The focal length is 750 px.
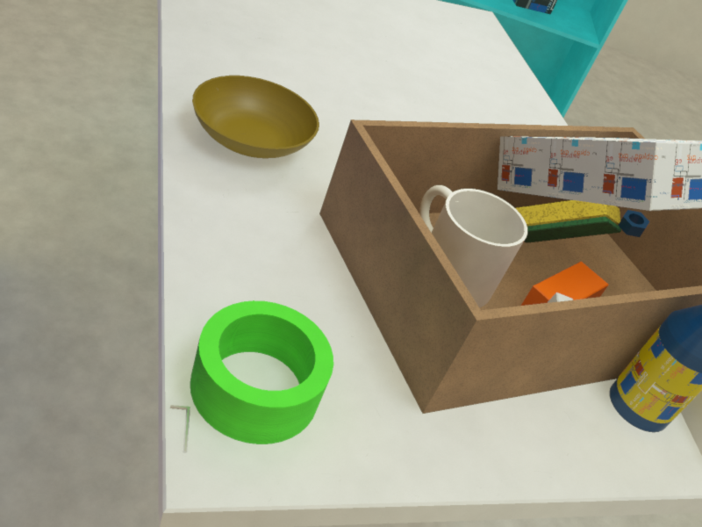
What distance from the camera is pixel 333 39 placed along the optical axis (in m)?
1.12

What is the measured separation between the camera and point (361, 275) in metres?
0.73

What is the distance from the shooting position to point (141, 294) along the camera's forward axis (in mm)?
1638

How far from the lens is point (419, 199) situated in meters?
0.83

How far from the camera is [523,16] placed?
1.85 m

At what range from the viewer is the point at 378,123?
0.74 m

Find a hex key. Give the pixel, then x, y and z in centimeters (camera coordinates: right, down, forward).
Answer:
(186, 424), at (-12.4, 12.1, 56.6)

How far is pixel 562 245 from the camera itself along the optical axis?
886mm

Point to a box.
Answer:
(605,170)

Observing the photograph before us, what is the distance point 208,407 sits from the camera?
1.858 feet

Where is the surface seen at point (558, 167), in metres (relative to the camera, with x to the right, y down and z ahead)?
(0.201, -0.093, 0.731)

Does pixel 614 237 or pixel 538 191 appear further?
pixel 614 237

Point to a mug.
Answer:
[483,223]

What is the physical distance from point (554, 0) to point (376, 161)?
1.41 m

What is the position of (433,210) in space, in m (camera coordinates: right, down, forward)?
(0.094, -0.060, 0.856)

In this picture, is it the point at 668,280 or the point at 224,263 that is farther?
the point at 668,280

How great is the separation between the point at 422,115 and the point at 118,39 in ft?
5.46

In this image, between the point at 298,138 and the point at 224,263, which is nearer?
the point at 224,263

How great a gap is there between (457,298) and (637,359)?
220 millimetres

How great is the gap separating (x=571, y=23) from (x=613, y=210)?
4.198 ft
